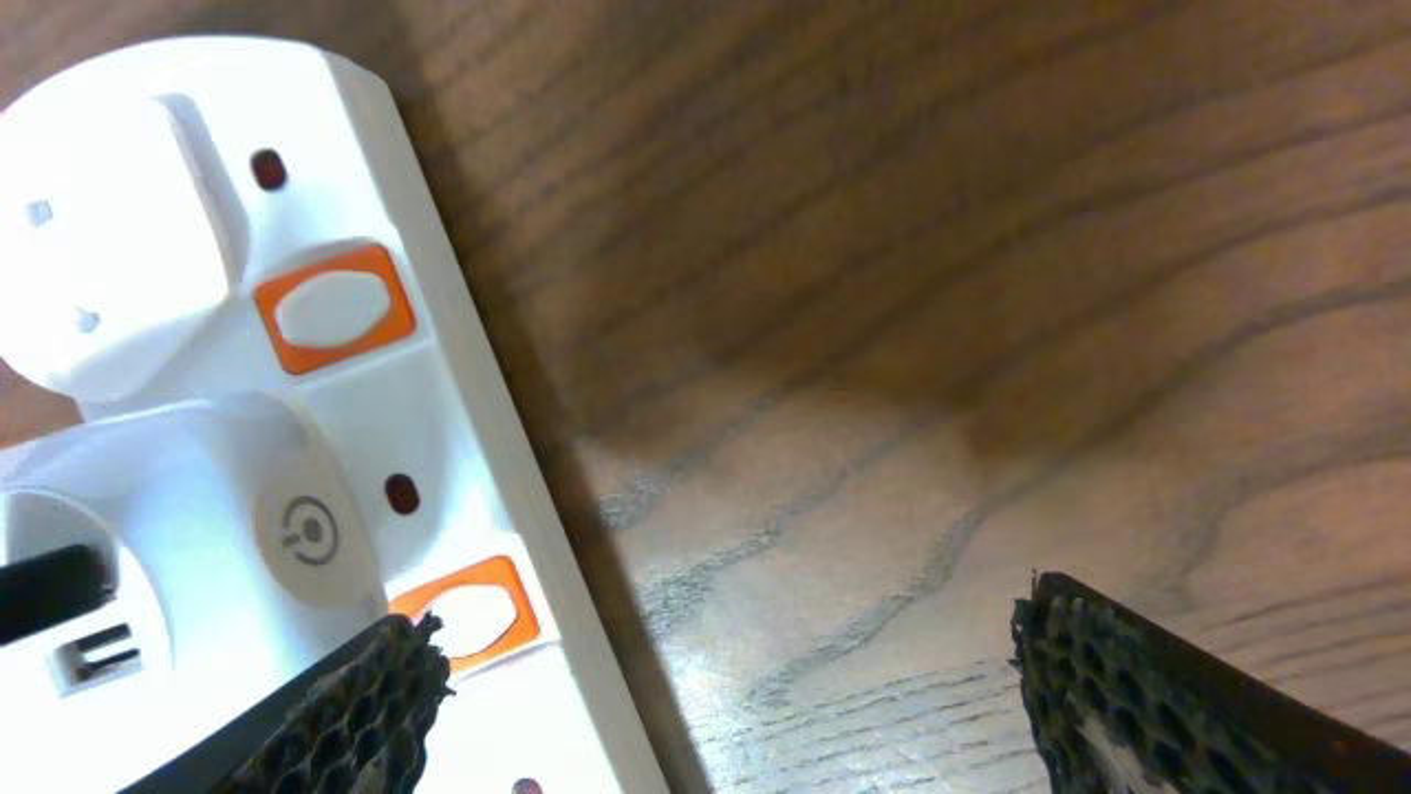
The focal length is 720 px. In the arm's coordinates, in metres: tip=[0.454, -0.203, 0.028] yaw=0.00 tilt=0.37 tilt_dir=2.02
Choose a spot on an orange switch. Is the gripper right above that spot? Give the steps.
Orange switch: pixel (336, 307)
Where the gripper would land: (734, 564)
Offset right in the image ≈ -0.062 m
Offset up in the image ≈ 0.046 m
Image right, in the arm's axes = (cos(yaw), sin(yaw)) = (cos(0.00), sin(0.00)) = (1.000, 0.000)
Image up, in the arm's axes = (-sin(yaw), cos(yaw)) = (0.000, 1.000)
Move = offset right × image right + offset up × image up = -0.062 × (1.000, 0.000) + 0.046 × (0.000, 1.000) = (-0.062, 0.046) m
Target = tip + move = (0.454, -0.203) + (-0.062, 0.046) = (0.392, -0.157) m
Distance to move = √((-0.062)² + 0.046²) = 0.077 m
Lined up (within 0.02 m)? 0.077 ≥ 0.02, so no
